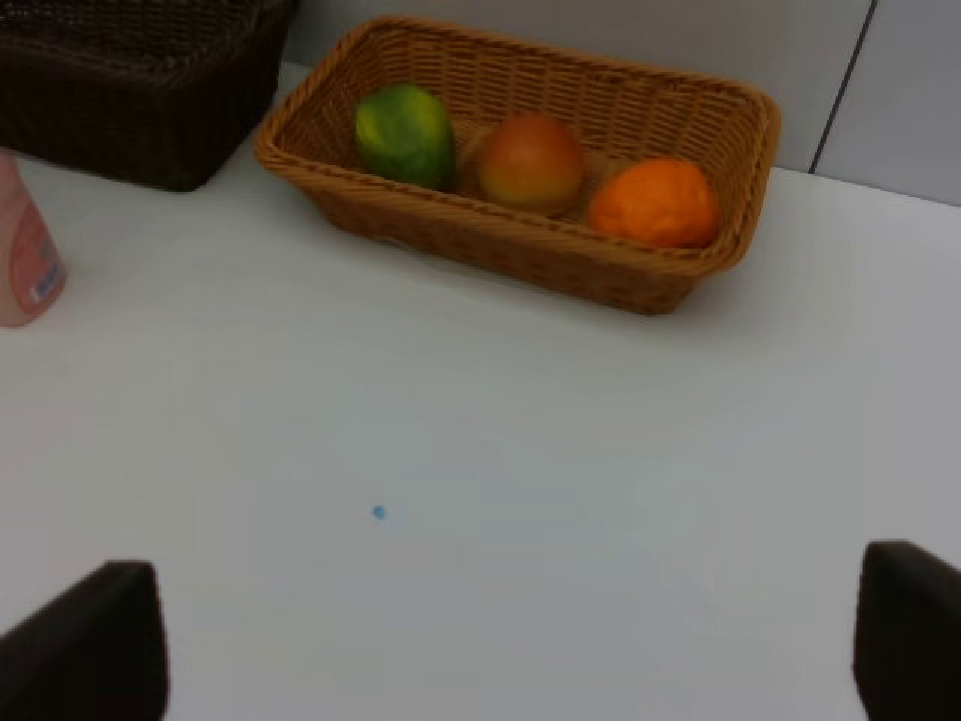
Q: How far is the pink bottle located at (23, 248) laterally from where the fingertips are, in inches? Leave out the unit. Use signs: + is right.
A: -9.1
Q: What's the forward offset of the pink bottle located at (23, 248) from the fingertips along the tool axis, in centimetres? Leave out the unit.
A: 37.2
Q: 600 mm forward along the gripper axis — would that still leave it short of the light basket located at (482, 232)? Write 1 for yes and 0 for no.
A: 0
